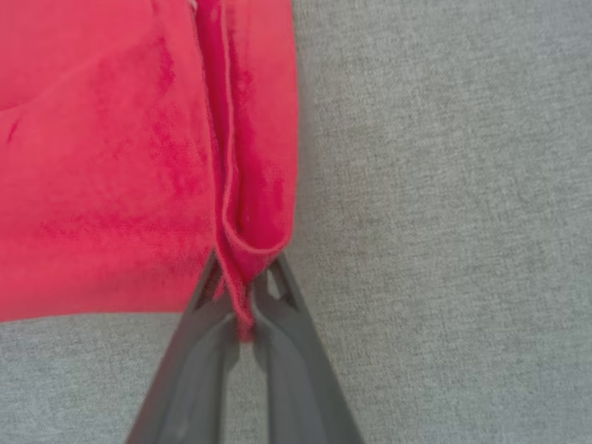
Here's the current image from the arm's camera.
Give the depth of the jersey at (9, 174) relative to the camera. Maybe 5 in.
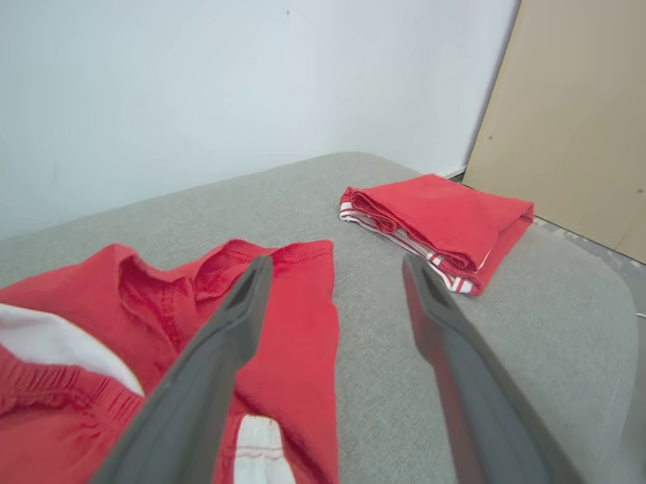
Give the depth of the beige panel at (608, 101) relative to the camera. Maybe 37 in.
